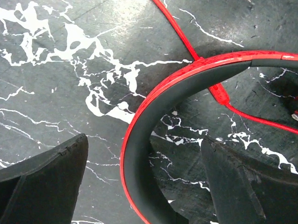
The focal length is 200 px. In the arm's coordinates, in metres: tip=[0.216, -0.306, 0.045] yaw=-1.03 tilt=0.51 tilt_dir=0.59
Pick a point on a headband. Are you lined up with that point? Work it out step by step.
Headband: pixel (159, 93)
Where the gripper would land: (143, 137)
Error right in the image ≈ 0.010 m
Error up in the image ≈ 0.037 m
Image right, in the arm's axes = (cos(yaw), sin(yaw)) = (cos(-1.03), sin(-1.03)) = (0.515, -0.857)
Image up, in the arm's axes = (-sin(yaw), cos(yaw)) = (0.857, 0.515)
Move = error right * image right + error up * image up = 0.010 * (0.515, -0.857) + 0.037 * (0.857, 0.515) = (0.037, 0.010) m
Target = tip + move = (0.216, -0.306) + (0.037, 0.010) = (0.253, -0.296) m
Length of the move = sqrt(0.037^2 + 0.010^2) = 0.038 m
Lined up (within 0.02 m)? 0.038 >= 0.02, so no
